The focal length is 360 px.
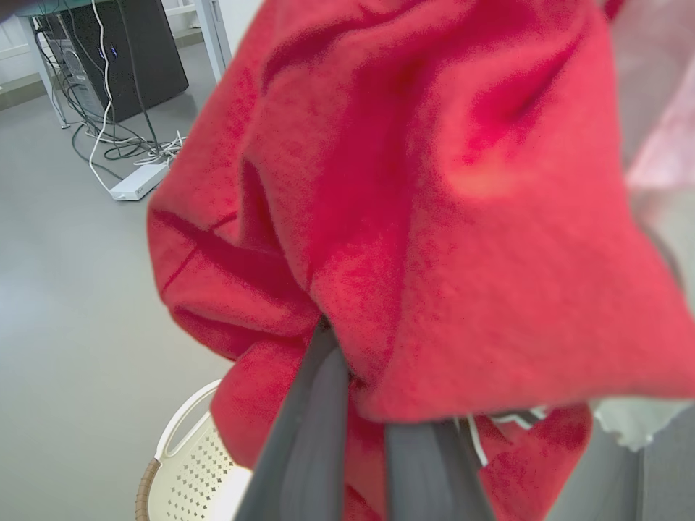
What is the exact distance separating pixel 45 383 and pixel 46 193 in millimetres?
851

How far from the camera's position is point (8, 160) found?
1470 millimetres

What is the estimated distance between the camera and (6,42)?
1961 millimetres

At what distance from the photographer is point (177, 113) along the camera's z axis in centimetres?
170.3

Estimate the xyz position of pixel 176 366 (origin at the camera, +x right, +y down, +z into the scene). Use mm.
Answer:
(-320, 198, 674)

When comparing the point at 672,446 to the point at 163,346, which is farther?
the point at 163,346

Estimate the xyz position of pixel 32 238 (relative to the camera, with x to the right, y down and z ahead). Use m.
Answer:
(-0.905, -0.063, 1.030)

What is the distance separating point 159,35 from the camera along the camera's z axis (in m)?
1.727

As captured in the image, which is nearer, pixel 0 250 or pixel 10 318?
pixel 10 318

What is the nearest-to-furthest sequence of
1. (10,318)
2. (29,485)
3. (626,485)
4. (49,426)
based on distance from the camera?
(626,485) < (29,485) < (49,426) < (10,318)

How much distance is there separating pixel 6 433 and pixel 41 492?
0.156m

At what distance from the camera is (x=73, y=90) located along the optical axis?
5.221 ft

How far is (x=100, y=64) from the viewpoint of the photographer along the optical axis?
1.467 m

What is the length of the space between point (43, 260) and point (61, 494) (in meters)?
0.668

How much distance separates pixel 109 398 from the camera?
636 mm

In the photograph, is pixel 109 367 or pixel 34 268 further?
pixel 34 268

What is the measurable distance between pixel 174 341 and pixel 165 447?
34.2 cm

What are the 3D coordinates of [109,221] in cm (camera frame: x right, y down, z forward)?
(-69.8, -11.6, 105.9)

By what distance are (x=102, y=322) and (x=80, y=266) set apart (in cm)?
24.2

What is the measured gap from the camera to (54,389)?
0.659m

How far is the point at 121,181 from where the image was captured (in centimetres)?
117.3

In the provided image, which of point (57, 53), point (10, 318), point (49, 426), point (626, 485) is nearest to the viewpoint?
point (626, 485)

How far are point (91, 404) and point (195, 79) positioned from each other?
6.524 feet
